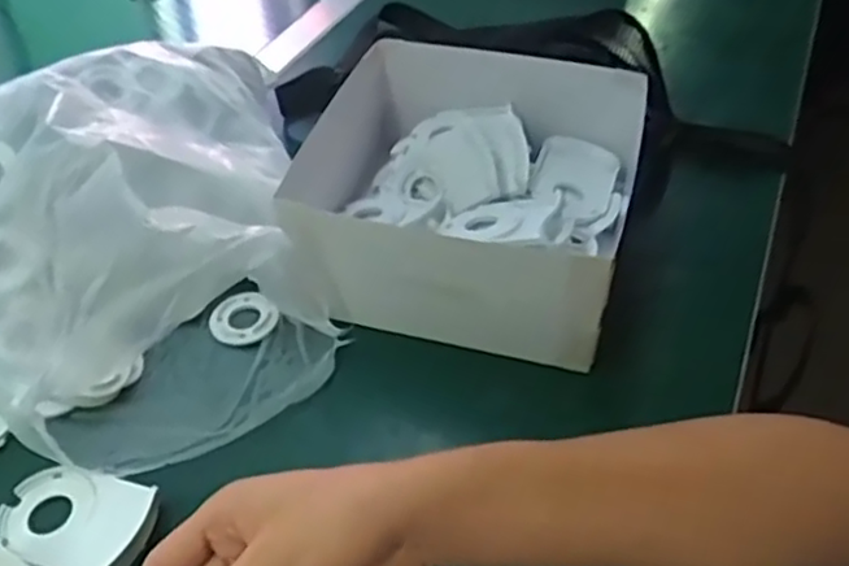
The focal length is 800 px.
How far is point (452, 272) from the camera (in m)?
0.497
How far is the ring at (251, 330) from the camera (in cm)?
51.3
